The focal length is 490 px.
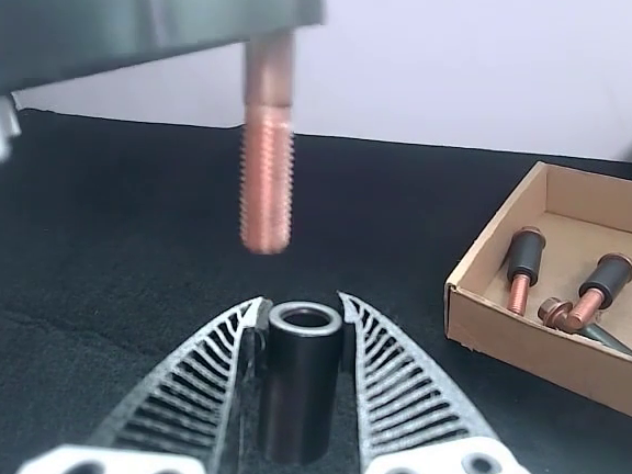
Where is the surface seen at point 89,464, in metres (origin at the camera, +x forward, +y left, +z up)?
(0.076, 0.034, -0.034)

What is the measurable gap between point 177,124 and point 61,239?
0.235 metres

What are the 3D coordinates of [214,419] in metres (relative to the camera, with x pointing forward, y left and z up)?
(0.090, 0.018, -0.033)

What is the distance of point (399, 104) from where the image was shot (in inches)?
18.89

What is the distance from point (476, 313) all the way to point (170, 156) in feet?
1.264

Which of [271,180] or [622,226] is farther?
[622,226]

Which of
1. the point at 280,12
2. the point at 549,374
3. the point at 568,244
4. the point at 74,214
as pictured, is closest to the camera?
the point at 280,12

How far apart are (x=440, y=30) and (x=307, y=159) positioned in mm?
168

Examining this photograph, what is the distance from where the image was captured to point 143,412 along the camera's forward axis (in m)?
0.090

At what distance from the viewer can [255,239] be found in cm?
9.3

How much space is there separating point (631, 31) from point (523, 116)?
10.0 cm

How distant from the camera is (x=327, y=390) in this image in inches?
4.94

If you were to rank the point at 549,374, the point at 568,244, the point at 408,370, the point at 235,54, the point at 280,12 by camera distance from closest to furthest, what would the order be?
the point at 280,12 → the point at 408,370 → the point at 549,374 → the point at 568,244 → the point at 235,54

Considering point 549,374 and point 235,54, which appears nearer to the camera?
point 549,374

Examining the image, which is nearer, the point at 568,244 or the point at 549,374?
the point at 549,374

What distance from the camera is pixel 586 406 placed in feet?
0.793

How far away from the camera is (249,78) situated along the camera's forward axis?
0.087 metres

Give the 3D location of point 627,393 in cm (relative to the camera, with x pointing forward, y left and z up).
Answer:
(22.6, -14.4, -7.3)

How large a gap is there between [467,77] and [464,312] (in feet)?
0.843

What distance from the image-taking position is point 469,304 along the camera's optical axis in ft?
0.851

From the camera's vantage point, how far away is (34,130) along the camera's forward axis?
0.640 meters

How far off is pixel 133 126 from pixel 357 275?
1.333ft

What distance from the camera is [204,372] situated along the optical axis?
0.333 ft
